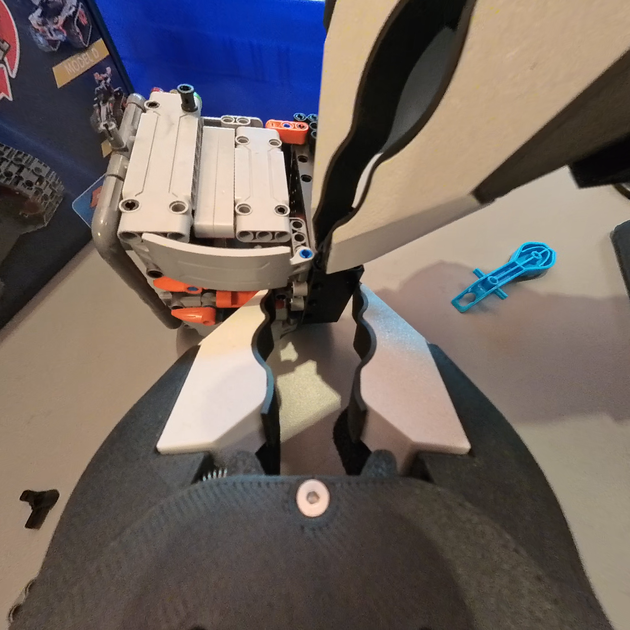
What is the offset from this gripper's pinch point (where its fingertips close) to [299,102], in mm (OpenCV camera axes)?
(-14, -176, 86)

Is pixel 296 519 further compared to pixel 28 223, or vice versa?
pixel 28 223

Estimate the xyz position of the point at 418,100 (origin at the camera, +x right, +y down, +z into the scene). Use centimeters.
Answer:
(3.2, -6.6, 8.2)

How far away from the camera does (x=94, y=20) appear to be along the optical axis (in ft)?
0.540

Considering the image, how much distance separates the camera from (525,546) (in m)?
0.046

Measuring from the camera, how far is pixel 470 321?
18.6cm

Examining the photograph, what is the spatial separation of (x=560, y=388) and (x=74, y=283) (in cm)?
33.7

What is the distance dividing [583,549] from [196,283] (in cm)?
22.2

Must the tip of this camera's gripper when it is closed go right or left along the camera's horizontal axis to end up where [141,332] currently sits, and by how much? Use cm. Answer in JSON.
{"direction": "left", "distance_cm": 11.6}

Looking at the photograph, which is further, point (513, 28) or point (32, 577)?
point (32, 577)

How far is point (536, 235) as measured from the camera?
225mm

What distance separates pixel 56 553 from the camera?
0.150 feet

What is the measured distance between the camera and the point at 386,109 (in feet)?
0.243

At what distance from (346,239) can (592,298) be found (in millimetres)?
227

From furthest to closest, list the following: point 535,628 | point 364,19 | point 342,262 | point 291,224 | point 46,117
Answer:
point 46,117
point 291,224
point 342,262
point 364,19
point 535,628

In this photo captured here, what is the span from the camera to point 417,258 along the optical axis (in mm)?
211

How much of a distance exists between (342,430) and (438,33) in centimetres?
16.1

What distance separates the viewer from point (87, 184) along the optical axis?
0.192 metres

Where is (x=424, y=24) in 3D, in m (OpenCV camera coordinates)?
(0.025, -0.066, 0.060)

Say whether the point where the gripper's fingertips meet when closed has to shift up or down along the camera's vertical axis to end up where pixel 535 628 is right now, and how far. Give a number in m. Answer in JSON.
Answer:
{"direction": "down", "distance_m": 0.058}

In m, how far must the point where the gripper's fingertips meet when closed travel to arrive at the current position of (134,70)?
0.291

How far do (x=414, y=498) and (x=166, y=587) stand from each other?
4.2 centimetres

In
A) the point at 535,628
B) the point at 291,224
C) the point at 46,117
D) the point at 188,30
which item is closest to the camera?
the point at 535,628

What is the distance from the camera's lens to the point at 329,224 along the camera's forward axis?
100mm

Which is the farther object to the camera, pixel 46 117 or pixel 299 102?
pixel 299 102

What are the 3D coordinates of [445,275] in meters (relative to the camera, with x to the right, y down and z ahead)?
(0.101, -0.031, 0.204)

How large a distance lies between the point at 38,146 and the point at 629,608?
0.389m
